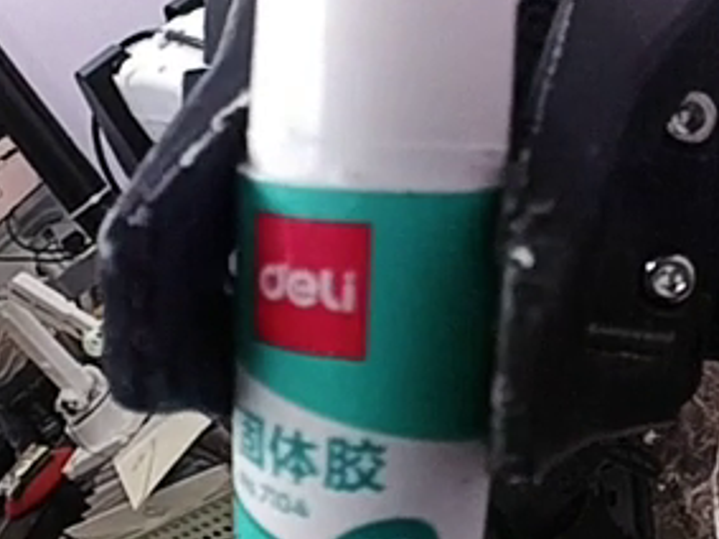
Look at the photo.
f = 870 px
The spot at pixel (649, 21) appears at a camera distance of 9 cm.
Straight-line distance, the spot at pixel (1, 522) to the spot at pixel (532, 507): 337 cm.
In this photo, of the spot at pixel (224, 141) and the spot at pixel (1, 522), the one closer to the camera is the spot at pixel (224, 141).
The spot at pixel (565, 97) appears at a camera distance of 7 cm.
